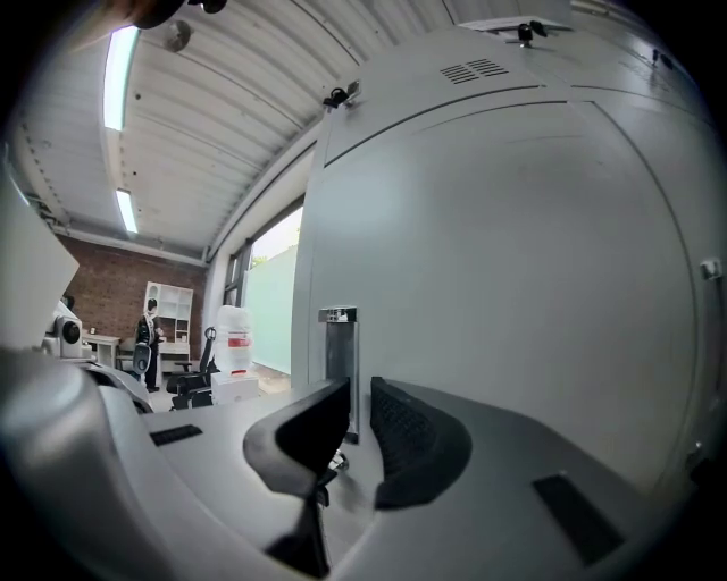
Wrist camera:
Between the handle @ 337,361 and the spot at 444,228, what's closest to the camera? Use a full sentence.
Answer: Measured from the camera, the closer of the handle @ 337,361 and the spot at 444,228 is the spot at 444,228.
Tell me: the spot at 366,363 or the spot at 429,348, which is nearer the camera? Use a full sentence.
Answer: The spot at 366,363 and the spot at 429,348 differ in depth, and the closer of them is the spot at 429,348.
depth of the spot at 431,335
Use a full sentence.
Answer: Seen from the camera, the spot at 431,335 lies at a depth of 3.4 inches.
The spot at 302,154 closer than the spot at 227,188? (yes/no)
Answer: Yes
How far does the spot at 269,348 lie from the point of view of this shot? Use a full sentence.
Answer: The distance between the camera and the spot at 269,348 comes out to 63.2 inches.
